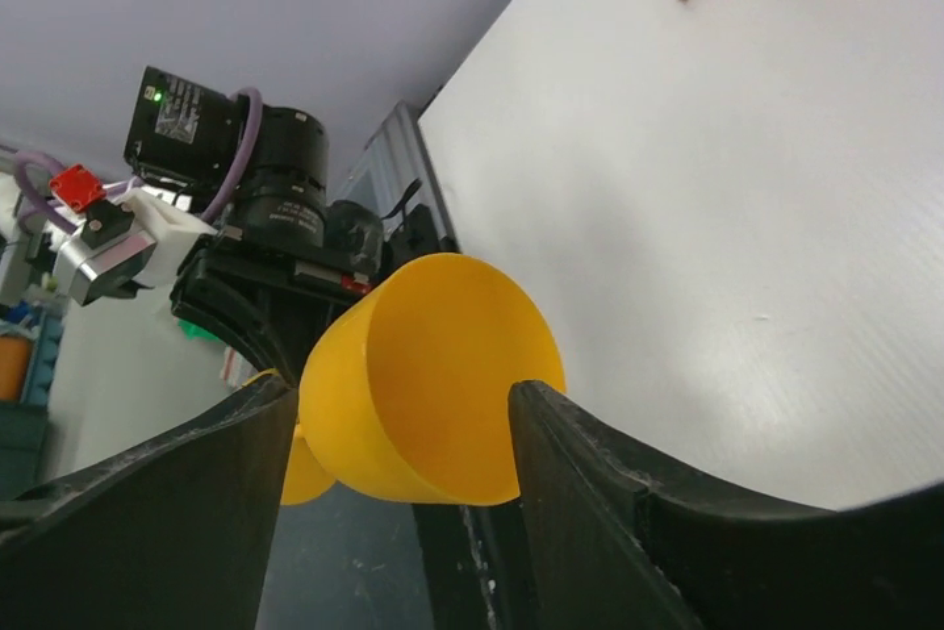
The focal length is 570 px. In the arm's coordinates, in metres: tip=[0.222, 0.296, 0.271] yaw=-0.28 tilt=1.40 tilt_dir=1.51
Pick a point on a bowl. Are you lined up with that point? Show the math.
Bowl: pixel (425, 382)
Going straight down, the gripper lands at: (803, 474)
Gap right in the image ~ -0.023 m
Gap up in the image ~ 0.011 m
Image right, in the arm's axes = (cos(yaw), sin(yaw)) = (cos(-0.28), sin(-0.28)) = (0.961, -0.276)
Image up, in the arm's axes = (-sin(yaw), cos(yaw)) = (0.276, 0.961)
Move = gap right * image right + gap up * image up = -0.023 * (0.961, -0.276) + 0.011 * (0.276, 0.961) = (-0.019, 0.017) m
Target = tip + move = (0.222, 0.296) + (-0.019, 0.017) = (0.203, 0.313) m
Length of the move = sqrt((-0.019)**2 + 0.017**2) = 0.025 m
Lined up (within 0.02 m)? 0.025 >= 0.02, so no
